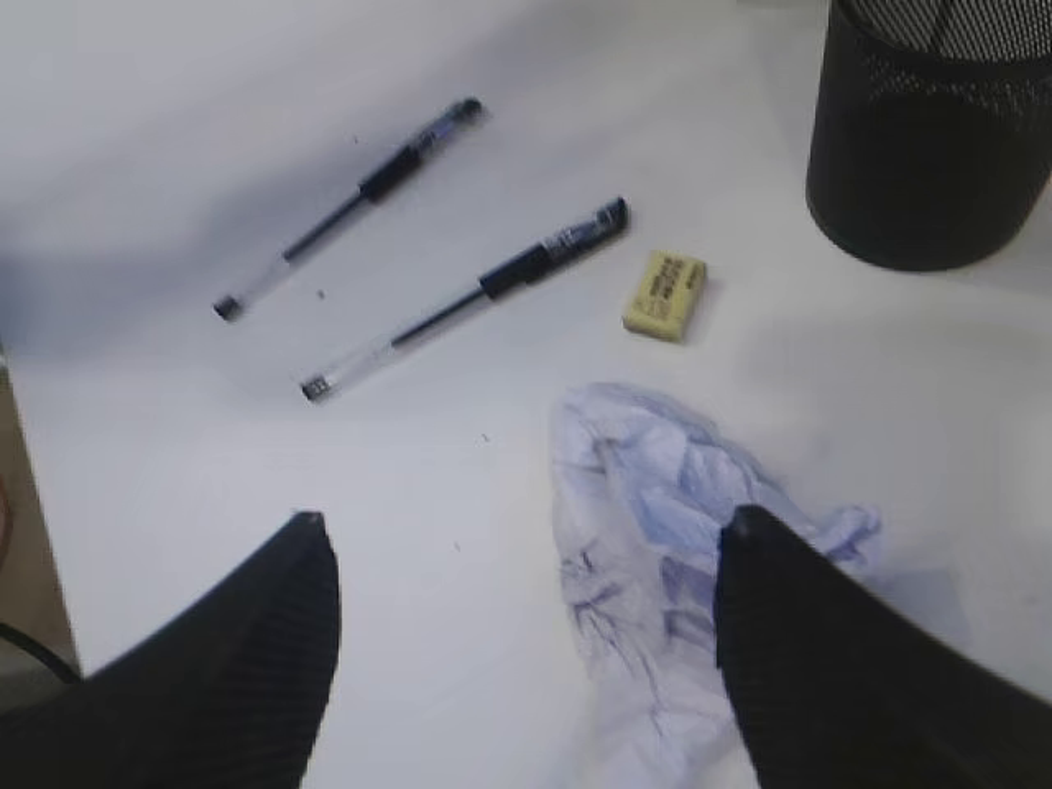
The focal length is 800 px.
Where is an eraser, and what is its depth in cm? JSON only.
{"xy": [659, 311], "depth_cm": 29.8}
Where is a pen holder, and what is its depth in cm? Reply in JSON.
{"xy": [929, 168], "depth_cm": 24.7}
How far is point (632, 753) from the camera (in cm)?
23.7
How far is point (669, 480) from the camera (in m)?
0.240
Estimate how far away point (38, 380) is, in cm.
37.0
